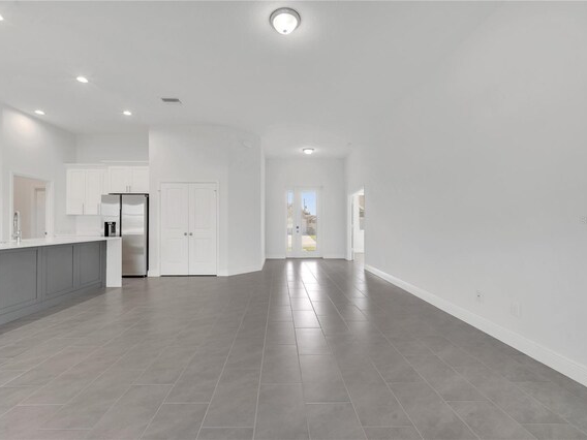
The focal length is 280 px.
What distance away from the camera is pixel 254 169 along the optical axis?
21.8 ft

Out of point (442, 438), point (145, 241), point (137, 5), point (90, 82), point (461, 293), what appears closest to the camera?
point (442, 438)

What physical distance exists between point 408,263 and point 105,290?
5131mm

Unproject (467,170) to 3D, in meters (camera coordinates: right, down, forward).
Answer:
(1.96, -0.55, 3.19)

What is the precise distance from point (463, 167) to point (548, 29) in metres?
1.36

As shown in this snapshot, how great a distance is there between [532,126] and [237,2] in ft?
9.43

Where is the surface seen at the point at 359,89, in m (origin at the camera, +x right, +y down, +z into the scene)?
(1.02, -2.04, 4.38)

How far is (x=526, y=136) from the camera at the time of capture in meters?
2.46

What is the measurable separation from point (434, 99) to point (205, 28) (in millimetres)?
3001

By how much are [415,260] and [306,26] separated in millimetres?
3496

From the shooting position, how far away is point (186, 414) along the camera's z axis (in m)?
1.63

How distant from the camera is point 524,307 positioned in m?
2.49

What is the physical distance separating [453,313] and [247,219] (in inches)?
174

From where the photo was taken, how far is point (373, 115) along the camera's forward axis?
17.7 ft

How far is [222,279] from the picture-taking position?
18.8 ft

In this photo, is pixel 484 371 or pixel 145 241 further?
pixel 145 241

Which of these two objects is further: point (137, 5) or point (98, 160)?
point (98, 160)

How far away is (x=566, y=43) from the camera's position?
6.97 ft

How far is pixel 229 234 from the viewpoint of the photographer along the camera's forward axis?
20.3ft

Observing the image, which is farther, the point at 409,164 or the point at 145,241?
the point at 145,241

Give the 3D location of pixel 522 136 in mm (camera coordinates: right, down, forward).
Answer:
(2003, -729, 2496)

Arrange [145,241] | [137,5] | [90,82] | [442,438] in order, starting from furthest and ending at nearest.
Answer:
[145,241] > [90,82] > [137,5] > [442,438]

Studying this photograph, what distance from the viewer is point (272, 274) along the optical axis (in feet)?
20.7
